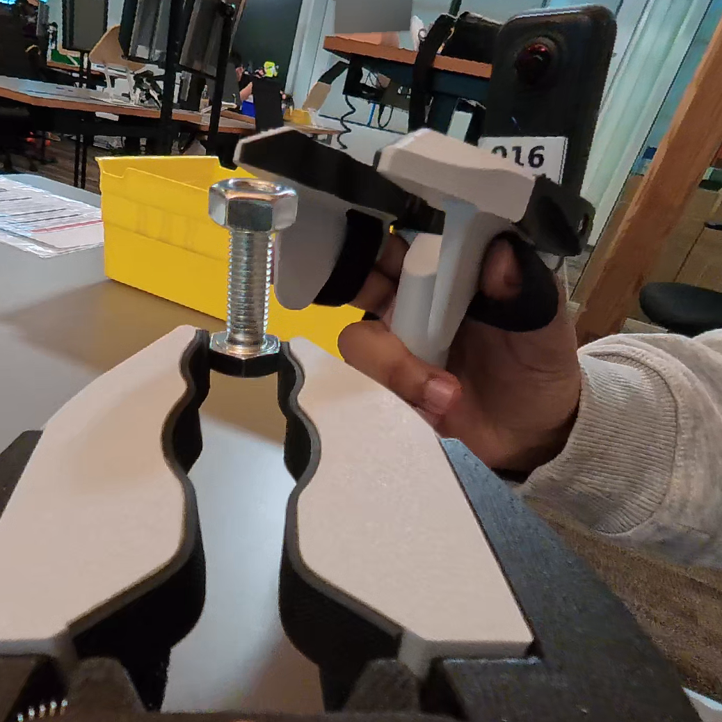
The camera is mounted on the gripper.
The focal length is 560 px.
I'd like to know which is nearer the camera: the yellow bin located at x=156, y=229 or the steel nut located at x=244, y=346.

the steel nut

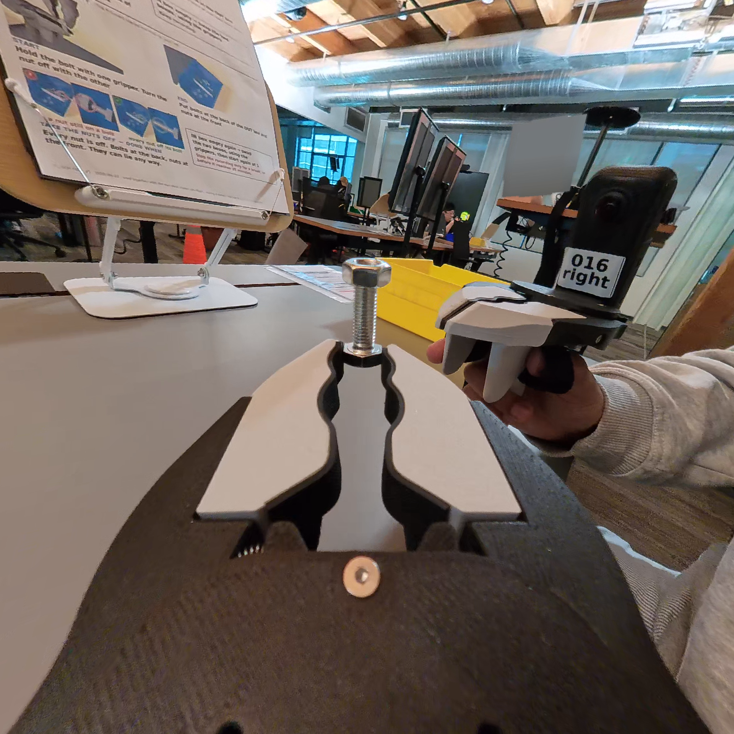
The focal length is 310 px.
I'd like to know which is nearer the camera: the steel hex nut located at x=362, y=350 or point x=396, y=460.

point x=396, y=460

